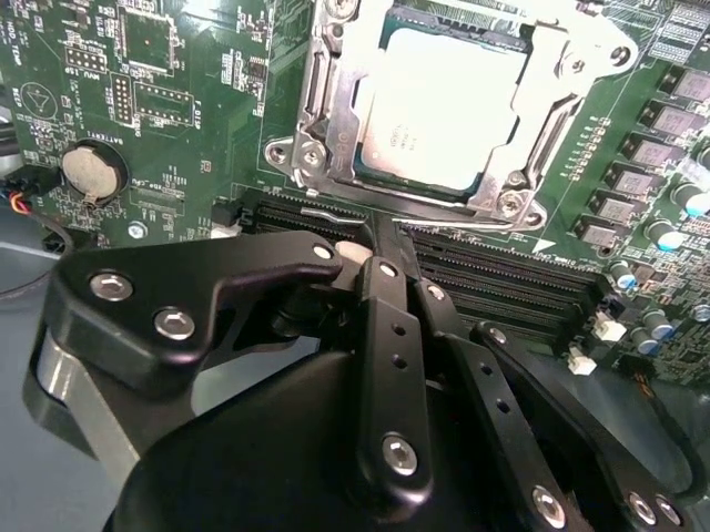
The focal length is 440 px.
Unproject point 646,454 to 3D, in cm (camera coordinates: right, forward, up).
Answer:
(11.3, 16.8, -7.4)

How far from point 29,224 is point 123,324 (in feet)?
0.551

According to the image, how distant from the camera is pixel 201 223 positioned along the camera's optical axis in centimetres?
17.6

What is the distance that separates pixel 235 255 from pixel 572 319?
0.477ft

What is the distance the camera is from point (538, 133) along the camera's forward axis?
138mm

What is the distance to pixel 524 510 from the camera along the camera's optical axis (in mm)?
63

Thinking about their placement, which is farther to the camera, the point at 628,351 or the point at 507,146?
the point at 628,351

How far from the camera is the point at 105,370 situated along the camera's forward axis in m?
0.067

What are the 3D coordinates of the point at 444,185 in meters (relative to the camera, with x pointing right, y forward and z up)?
(0.031, 0.149, 0.027)

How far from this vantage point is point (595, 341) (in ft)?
0.560

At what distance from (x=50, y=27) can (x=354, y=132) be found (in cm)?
10.3

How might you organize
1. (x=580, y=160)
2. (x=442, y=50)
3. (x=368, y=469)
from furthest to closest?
(x=580, y=160) → (x=442, y=50) → (x=368, y=469)

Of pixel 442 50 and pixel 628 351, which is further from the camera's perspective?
pixel 628 351

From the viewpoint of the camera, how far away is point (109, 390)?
0.065m

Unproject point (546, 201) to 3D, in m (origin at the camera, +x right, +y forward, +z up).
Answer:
(0.070, 0.158, 0.023)

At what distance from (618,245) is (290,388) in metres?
0.146

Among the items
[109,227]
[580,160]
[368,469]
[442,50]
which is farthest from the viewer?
[109,227]

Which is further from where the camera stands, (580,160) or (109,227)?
(109,227)

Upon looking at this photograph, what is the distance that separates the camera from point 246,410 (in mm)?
68

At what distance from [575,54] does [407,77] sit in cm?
4.8

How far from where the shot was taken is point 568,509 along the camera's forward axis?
67 mm

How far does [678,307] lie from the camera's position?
0.586 feet

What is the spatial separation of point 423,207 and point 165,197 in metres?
0.099
